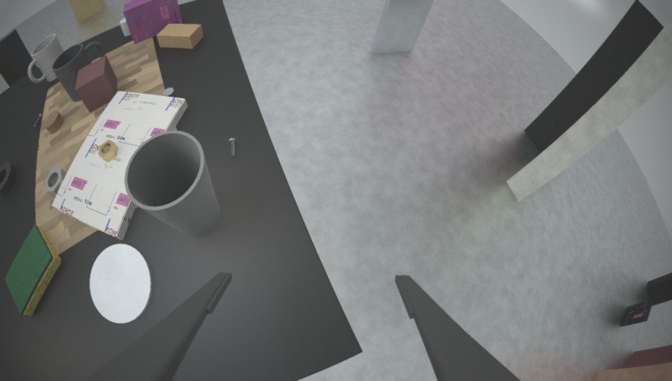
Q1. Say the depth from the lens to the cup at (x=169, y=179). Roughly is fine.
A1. around 25 cm

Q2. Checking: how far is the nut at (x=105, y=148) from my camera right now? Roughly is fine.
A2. around 28 cm

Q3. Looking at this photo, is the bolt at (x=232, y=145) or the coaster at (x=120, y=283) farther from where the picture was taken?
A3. the bolt

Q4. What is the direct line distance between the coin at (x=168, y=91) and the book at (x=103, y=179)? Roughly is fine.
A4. around 18 cm

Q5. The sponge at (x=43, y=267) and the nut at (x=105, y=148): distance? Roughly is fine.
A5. around 19 cm

